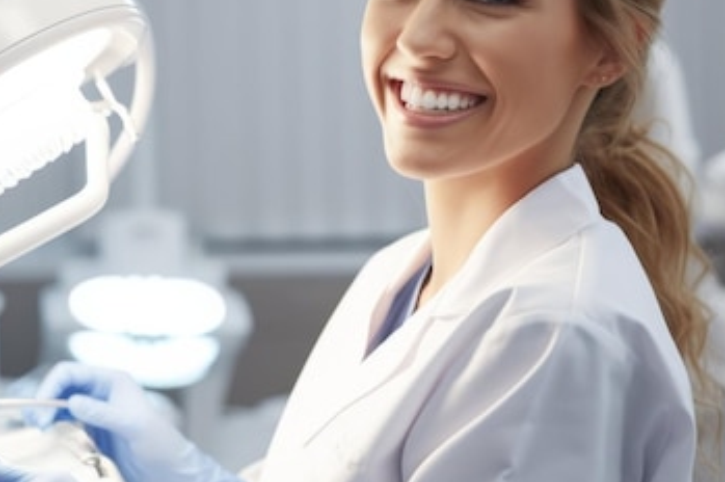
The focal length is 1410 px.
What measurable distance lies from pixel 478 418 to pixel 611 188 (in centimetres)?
45

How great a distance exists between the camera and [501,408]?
1.01 metres

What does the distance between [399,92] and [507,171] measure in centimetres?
14

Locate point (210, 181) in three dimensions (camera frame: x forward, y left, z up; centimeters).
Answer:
(363, 39, 15)

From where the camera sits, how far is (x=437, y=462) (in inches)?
40.4

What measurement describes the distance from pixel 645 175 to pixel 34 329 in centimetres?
237

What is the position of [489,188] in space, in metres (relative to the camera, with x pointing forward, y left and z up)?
(1.26, -0.11, 0.05)

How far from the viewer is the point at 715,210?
10.1 feet

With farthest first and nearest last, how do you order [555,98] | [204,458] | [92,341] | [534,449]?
1. [92,341]
2. [204,458]
3. [555,98]
4. [534,449]

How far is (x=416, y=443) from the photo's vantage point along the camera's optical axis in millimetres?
1079

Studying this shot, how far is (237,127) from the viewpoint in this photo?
3.62m

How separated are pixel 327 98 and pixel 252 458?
1.48m

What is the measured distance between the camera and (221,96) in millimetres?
3597

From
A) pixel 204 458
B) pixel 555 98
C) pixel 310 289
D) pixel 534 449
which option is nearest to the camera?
pixel 534 449

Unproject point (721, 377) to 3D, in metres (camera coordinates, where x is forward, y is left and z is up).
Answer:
(2.73, -0.68, -0.26)

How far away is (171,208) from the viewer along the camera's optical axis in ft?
11.9

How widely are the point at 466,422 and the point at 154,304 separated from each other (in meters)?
1.58

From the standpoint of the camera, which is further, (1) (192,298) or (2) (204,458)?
(1) (192,298)

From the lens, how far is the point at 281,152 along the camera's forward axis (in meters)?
3.66

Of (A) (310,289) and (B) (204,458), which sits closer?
(B) (204,458)

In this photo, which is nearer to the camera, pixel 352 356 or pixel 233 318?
pixel 352 356

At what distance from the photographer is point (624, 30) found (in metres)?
1.16

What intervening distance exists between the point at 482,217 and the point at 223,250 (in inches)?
95.7
